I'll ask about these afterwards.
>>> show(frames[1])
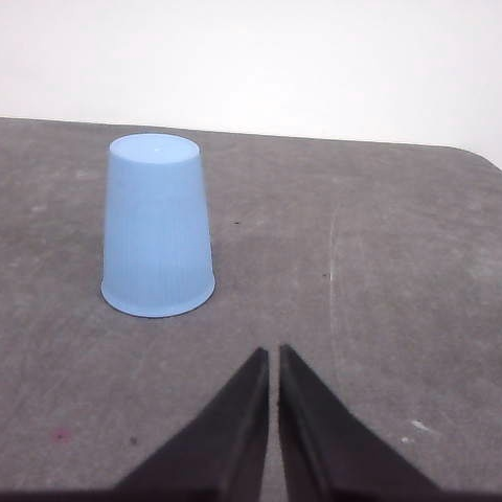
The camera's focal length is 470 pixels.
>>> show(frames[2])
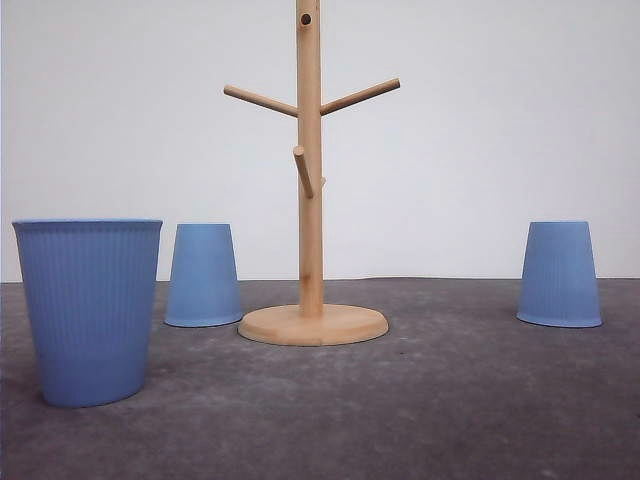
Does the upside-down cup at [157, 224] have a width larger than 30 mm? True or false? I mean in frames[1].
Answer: true
